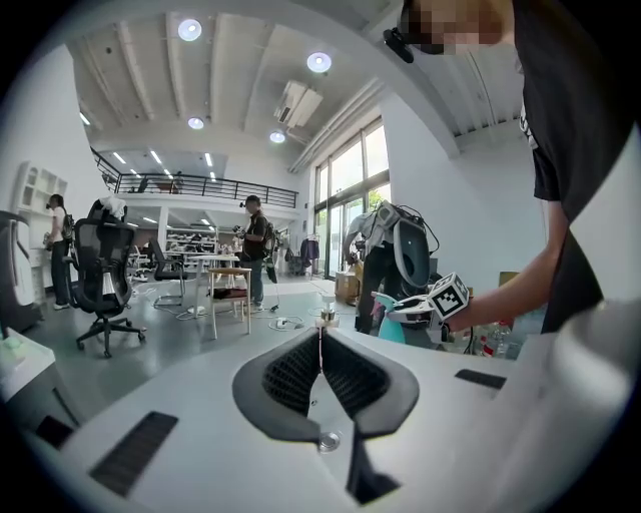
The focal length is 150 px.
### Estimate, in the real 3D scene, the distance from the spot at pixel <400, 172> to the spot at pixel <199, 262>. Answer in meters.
3.689 meters.

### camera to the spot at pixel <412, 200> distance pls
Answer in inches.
96.8 inches.

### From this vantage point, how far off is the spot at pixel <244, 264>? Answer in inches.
82.7 inches.

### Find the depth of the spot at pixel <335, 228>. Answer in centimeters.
506.2 centimeters.

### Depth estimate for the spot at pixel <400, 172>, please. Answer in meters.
2.625 meters.

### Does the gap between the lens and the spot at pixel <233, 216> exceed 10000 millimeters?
No.

